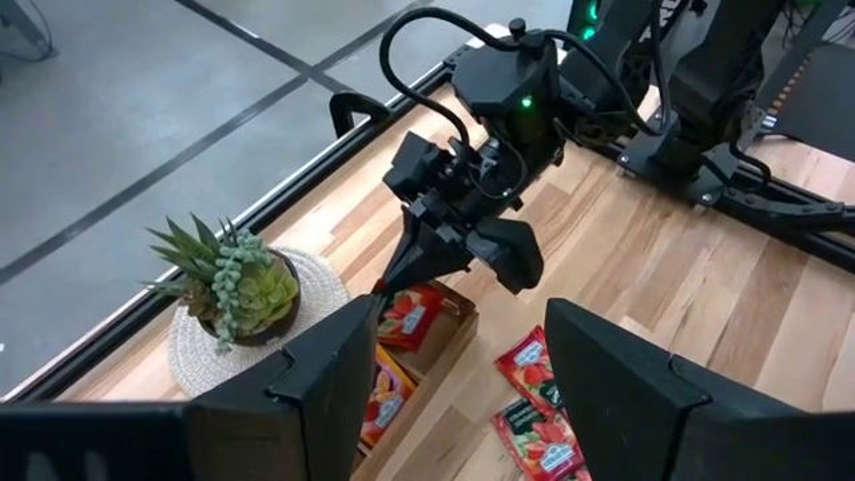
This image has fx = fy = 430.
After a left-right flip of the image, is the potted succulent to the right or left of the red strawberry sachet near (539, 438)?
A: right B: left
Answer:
A: right
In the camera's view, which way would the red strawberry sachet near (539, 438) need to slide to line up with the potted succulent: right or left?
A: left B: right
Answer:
A: left
